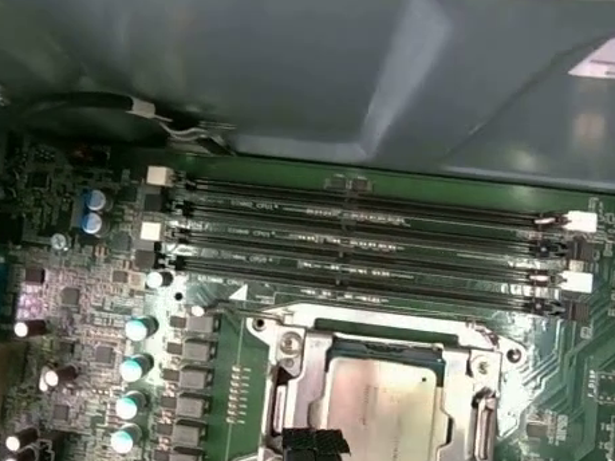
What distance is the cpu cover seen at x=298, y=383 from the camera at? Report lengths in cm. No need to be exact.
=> 19 cm
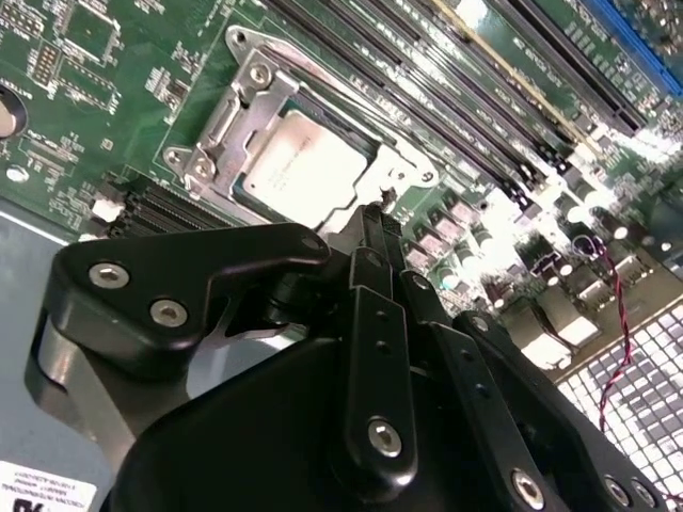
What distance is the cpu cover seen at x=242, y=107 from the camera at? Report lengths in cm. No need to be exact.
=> 16 cm
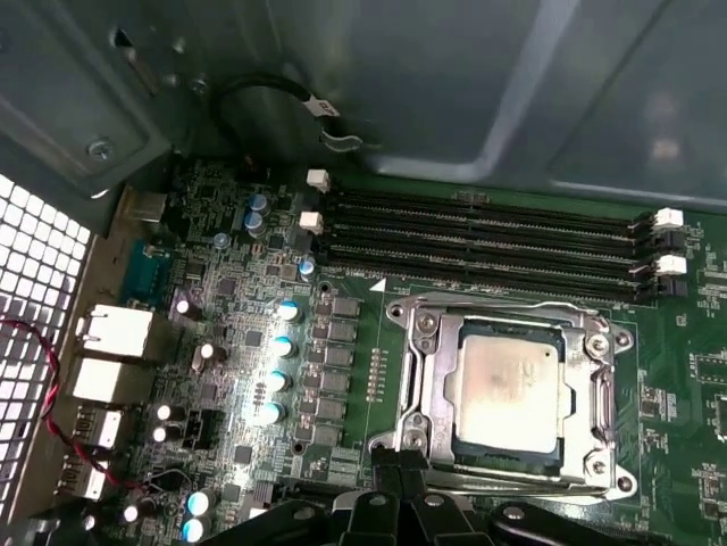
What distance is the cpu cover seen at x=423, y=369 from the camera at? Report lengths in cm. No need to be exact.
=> 18 cm
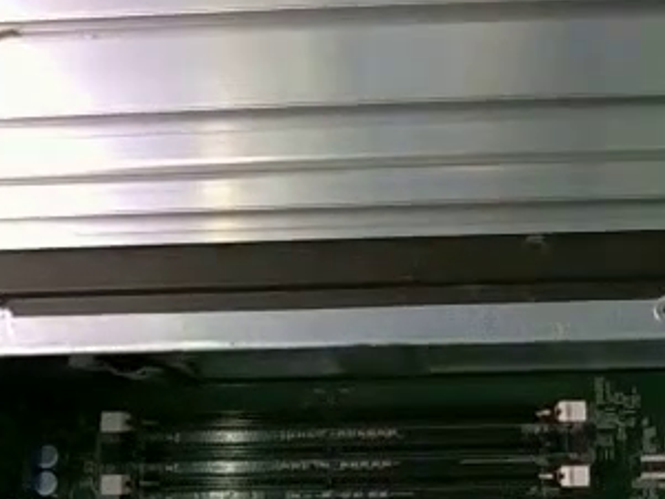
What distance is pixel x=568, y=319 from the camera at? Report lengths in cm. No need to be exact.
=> 14 cm
